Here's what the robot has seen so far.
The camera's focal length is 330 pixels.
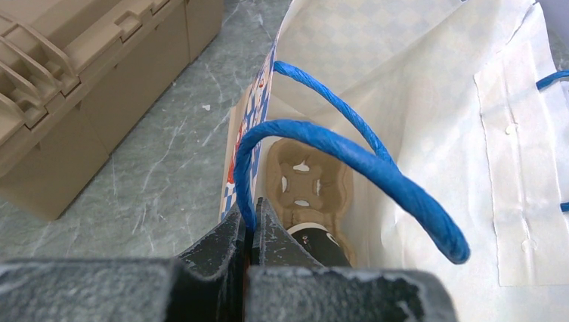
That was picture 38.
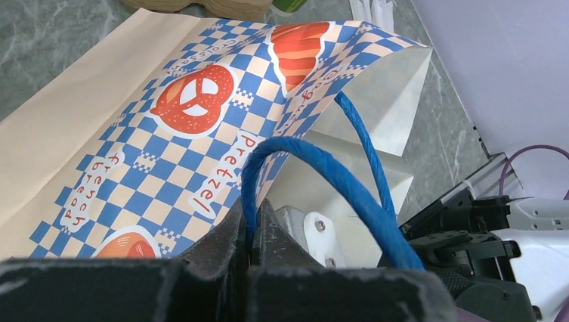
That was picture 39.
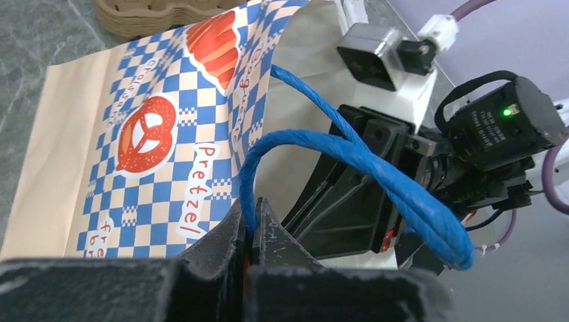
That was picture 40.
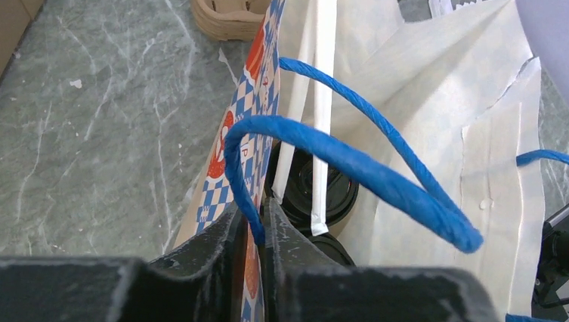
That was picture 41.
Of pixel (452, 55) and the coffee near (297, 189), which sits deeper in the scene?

coffee near (297, 189)

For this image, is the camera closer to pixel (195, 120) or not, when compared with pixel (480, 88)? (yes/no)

No.

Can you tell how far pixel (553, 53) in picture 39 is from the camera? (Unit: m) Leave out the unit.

0.632

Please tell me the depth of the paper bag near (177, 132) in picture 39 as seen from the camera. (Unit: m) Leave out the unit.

0.194

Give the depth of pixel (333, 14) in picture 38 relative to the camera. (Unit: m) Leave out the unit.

0.247

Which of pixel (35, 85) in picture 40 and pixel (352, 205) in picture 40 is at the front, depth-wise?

pixel (352, 205) in picture 40

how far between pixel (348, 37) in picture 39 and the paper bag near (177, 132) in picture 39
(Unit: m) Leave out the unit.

0.114

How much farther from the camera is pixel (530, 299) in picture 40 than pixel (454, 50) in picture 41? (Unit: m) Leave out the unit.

0.365

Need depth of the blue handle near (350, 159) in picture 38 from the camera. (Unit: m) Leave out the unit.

0.063

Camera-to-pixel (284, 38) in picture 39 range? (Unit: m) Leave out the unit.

0.196

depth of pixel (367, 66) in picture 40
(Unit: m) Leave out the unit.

0.222

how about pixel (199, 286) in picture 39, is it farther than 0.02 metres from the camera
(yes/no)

Yes.

